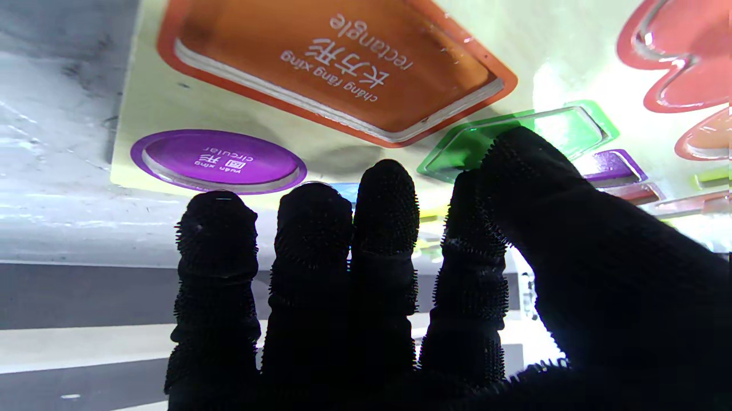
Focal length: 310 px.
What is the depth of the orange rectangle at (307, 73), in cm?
6.1
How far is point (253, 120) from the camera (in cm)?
7.5
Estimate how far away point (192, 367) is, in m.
0.091
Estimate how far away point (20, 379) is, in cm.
28.1
